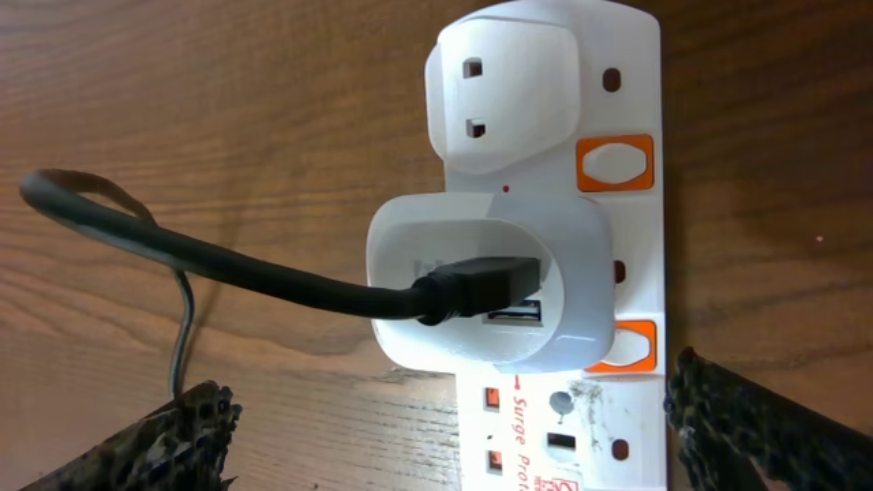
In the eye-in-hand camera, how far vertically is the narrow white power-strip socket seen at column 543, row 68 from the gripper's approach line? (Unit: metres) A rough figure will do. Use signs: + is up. +0.06
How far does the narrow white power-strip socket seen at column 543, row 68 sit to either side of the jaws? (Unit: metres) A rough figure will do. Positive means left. -0.03
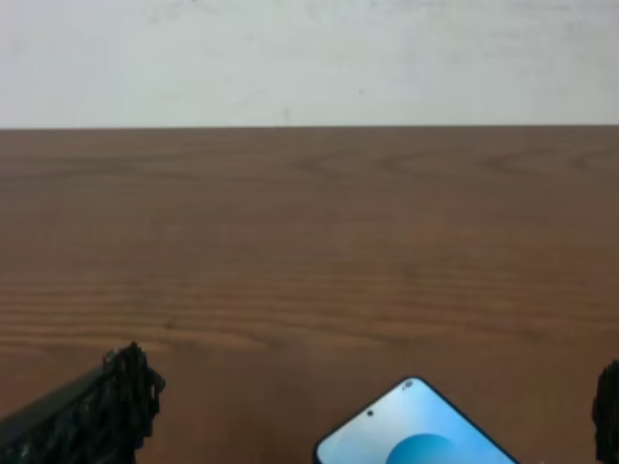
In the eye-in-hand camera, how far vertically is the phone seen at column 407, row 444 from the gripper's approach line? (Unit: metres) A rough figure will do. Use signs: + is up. -0.14
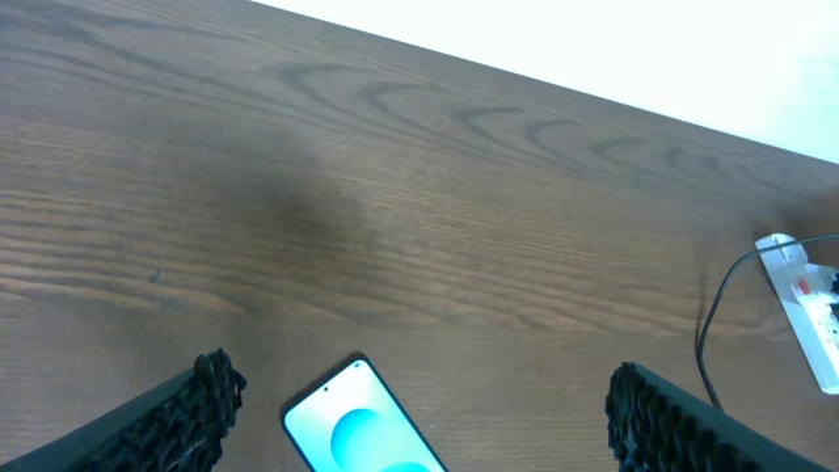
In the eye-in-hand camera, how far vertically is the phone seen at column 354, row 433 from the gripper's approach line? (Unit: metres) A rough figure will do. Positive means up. -0.19
